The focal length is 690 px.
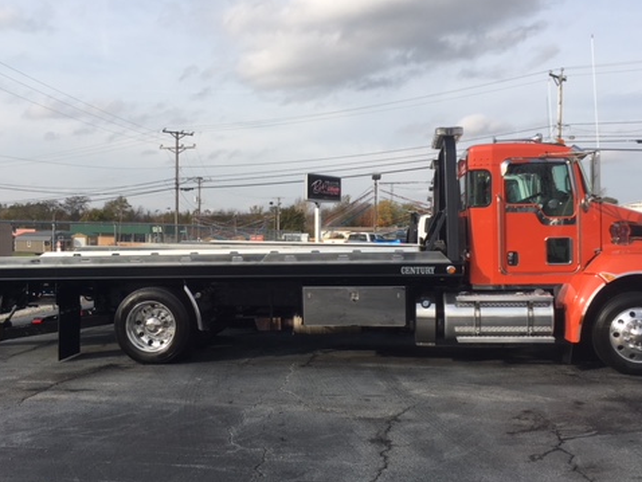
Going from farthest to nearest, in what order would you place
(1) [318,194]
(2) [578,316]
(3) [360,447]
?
(1) [318,194], (2) [578,316], (3) [360,447]

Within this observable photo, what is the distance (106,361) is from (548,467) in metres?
6.09

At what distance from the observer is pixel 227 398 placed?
7.23 m

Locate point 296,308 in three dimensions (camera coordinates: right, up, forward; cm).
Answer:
(-33, -89, 922)

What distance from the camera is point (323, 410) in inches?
265

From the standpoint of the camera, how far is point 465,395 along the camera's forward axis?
7.29 m

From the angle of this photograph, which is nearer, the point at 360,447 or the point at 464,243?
the point at 360,447

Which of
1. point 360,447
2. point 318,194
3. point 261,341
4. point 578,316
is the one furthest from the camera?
point 318,194

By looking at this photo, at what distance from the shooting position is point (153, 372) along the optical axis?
335 inches

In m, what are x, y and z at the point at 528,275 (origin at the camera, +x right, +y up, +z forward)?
(2.58, -0.43, 8.68)

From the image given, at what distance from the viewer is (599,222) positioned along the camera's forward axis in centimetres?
852

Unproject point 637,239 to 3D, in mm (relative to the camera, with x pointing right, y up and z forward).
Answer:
(3813, 16, 8451)

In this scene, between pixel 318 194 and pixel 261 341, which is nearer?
pixel 261 341

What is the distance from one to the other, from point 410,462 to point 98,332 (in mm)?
7859

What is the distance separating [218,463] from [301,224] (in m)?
56.9

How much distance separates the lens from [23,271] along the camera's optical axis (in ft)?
29.0

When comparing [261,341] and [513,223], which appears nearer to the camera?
[513,223]

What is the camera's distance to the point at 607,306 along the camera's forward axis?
8015 millimetres

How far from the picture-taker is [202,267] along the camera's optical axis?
28.3 feet

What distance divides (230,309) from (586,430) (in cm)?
496

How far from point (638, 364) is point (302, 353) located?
426 cm

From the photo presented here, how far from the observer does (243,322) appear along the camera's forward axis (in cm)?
958

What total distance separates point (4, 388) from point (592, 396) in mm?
6380
